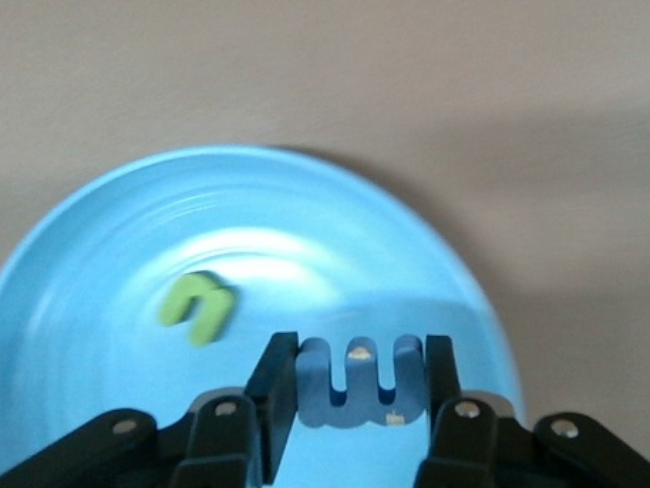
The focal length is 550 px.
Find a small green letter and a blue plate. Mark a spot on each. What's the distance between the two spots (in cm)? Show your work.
Small green letter: at (221, 308), depth ≈ 20.8 cm
Blue plate: at (64, 313), depth ≈ 20.9 cm
Difference across the image ≈ 6.1 cm
Depth difference = 20.9 − 20.8 = 0.1 cm
Straight-line distance = √(difference across the image² + depth difference²) = √(6.1² + 0.1²) = 6.1 cm
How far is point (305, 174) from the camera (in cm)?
19.2
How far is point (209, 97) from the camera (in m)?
0.217
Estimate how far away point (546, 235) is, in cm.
20.7
